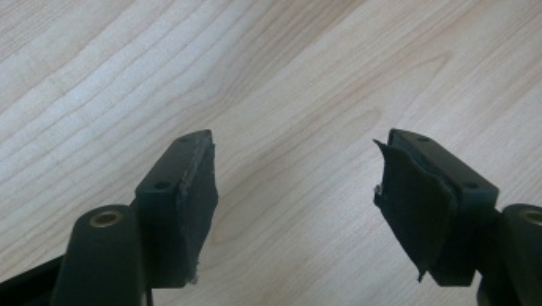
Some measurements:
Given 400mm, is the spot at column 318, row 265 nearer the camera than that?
Yes

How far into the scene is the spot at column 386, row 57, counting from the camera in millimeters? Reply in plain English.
177mm or so.

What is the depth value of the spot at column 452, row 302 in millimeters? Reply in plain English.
Roughly 166mm from the viewpoint.

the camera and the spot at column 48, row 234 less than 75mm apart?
No

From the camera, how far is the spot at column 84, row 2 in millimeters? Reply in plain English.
171mm from the camera.

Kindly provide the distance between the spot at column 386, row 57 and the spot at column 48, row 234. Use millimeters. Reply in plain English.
~186mm

